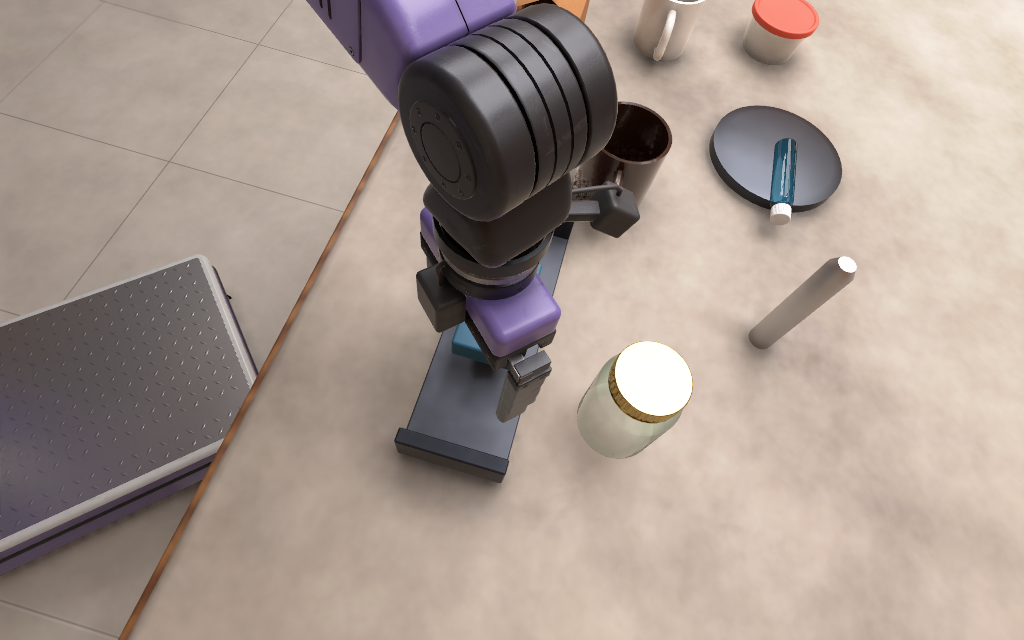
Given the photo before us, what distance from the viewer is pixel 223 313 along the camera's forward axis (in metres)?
1.350

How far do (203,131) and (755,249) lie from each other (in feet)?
6.005

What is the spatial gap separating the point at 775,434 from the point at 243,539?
0.503 meters

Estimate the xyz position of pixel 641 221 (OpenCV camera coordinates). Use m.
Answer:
(0.155, -0.118, 0.667)

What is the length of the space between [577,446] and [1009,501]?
1.432ft

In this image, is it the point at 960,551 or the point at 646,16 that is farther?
the point at 646,16

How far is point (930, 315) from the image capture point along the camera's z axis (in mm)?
648

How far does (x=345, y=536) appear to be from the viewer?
0.477m

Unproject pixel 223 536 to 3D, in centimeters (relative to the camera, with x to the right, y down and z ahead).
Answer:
(-24.2, 18.1, 46.8)

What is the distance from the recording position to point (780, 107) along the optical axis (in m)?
0.785

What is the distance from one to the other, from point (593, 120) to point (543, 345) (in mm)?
176

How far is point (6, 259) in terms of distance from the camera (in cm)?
155.7

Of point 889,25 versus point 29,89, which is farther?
point 29,89

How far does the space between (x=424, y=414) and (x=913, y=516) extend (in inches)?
18.91

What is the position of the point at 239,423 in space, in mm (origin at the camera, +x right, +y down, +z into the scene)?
(-278, 106, 570)

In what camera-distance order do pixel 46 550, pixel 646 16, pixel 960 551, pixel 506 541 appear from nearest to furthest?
pixel 506 541 → pixel 960 551 → pixel 646 16 → pixel 46 550

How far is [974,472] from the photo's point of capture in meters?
0.565

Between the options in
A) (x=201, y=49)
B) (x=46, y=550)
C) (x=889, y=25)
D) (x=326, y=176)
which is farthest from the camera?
(x=201, y=49)

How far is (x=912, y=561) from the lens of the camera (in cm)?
51.8

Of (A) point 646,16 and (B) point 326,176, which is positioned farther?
(B) point 326,176

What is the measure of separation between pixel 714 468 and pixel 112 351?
1.336 metres

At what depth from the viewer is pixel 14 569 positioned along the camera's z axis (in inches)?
48.38

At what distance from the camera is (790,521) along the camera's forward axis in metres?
0.523
